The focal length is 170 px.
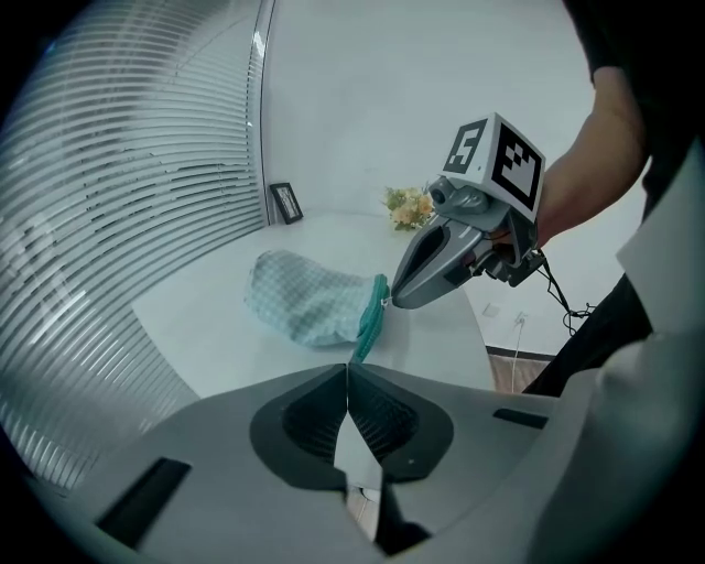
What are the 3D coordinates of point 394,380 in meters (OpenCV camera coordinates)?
(0.024, 0.054, 0.081)

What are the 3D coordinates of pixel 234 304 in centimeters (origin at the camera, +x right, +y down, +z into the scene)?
(-18.7, 3.6, 23.3)

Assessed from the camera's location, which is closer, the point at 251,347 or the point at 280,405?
the point at 280,405

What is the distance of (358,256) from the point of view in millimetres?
381

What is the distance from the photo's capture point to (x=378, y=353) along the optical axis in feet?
0.591

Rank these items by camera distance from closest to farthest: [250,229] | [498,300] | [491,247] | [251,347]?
1. [491,247]
2. [251,347]
3. [250,229]
4. [498,300]

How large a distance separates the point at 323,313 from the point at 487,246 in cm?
18.5

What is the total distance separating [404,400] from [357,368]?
0.043 meters

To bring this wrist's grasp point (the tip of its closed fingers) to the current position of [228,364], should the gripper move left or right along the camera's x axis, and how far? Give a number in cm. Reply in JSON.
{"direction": "left", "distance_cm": 14.9}

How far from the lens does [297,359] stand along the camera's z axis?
17.0 cm

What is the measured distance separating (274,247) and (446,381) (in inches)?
17.78

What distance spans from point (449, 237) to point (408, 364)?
0.460ft

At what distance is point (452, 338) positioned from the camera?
0.635ft

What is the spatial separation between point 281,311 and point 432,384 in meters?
0.166

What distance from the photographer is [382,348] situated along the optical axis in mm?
185

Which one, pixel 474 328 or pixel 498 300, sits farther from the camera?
pixel 498 300

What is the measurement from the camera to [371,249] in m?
0.412

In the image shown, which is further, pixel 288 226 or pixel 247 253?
pixel 288 226

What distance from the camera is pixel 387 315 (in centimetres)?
22.9

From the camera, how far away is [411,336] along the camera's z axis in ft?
0.652

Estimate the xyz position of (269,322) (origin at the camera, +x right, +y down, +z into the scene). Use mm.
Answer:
(-101, 50, 191)

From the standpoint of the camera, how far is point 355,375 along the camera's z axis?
9.7cm

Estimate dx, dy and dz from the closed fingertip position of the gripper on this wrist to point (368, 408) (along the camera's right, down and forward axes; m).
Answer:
(0.002, 0.020, -0.028)

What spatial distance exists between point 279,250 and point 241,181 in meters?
0.451

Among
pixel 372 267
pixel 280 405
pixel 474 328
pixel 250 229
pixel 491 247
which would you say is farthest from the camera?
pixel 250 229

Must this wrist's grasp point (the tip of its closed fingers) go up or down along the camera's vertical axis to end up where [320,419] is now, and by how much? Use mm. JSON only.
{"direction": "down", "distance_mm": 21}

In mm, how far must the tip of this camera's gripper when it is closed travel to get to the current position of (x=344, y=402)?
34
